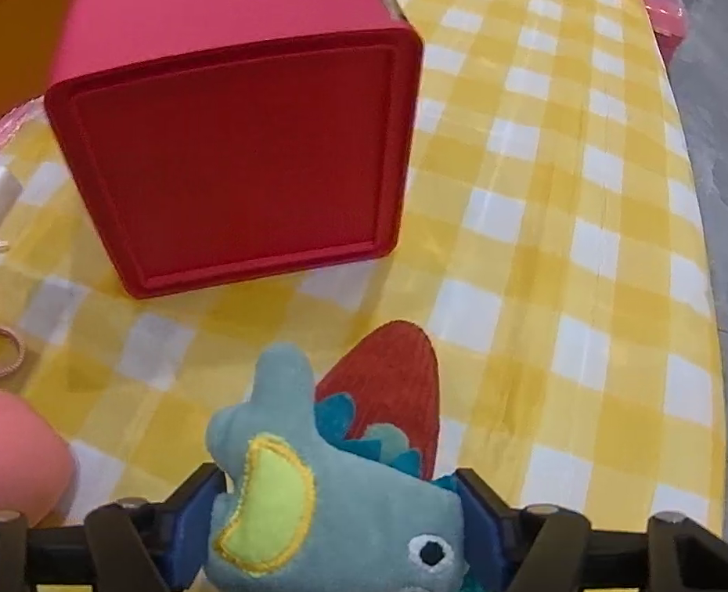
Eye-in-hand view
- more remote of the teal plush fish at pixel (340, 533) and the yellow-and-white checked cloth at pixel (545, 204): The yellow-and-white checked cloth.
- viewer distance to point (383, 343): 19.6 cm.
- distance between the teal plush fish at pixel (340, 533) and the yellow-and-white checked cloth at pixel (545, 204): 20.4 cm.
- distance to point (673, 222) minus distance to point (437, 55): -6.8 cm.
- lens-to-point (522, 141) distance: 29.9 cm.
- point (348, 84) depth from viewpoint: 17.2 cm.
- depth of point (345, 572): 11.6 cm.
